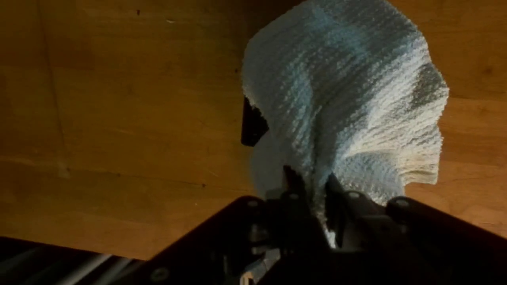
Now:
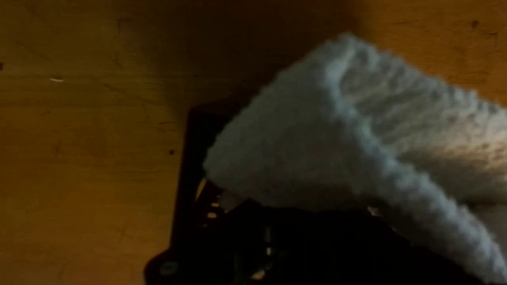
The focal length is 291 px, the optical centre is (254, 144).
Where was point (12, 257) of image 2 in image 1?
[138, 134]
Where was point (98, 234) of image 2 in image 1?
[188, 123]
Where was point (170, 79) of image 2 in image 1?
[237, 21]
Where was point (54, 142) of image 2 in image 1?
[165, 62]
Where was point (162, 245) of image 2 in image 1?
[229, 134]
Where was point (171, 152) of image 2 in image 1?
[235, 70]
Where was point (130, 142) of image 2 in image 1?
[211, 63]
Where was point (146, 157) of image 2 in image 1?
[220, 73]
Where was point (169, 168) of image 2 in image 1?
[233, 81]
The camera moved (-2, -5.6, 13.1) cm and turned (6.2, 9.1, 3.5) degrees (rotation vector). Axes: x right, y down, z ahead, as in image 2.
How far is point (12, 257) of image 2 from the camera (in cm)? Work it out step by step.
Match in image 1: (138, 134)
Lens distortion: small
Without the rotation = (138, 134) rotated by (-6.2, -9.1, -3.5) degrees = (80, 175)
Parallax in y = 175 - 257 = -82 px
Pixels from centre = 175 - 144 = 31 px
Depth = (focal length * move down - pixels from centre * move ahead) / parallax = (291 * (-5.6) - 31 * 13.1) / (-82) = (-1629.6 - 406.1) / (-82) = -2035.7 / (-82) = 24.8 cm
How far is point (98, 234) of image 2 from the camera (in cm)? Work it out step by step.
Match in image 1: (188, 123)
Lens distortion: small
Without the rotation = (188, 123) rotated by (-6.2, -9.1, -3.5) degrees = (137, 160)
Parallax in y = 160 - 234 = -74 px
Pixels from centre = 160 - 144 = 16 px
Depth = (focal length * move down - pixels from centre * move ahead) / parallax = (291 * (-5.6) - 16 * 13.1) / (-74) = (-1629.6 - 209.6) / (-74) = -1839.2 / (-74) = 24.9 cm
